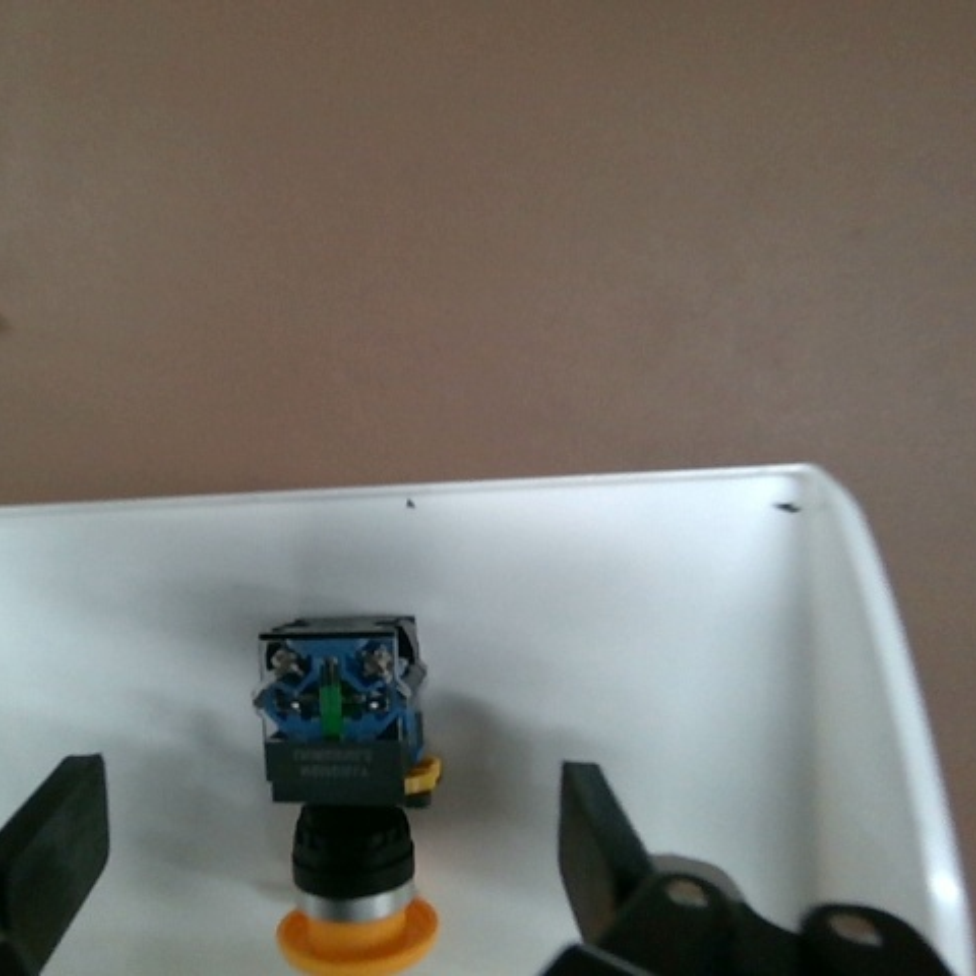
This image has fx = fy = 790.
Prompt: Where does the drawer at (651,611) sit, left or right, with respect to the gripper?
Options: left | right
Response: right

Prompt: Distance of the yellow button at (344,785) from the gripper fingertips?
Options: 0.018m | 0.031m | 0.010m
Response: 0.031m

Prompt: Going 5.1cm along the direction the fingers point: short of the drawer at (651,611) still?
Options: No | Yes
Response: No

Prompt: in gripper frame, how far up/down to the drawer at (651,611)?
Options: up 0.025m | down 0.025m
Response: up 0.025m

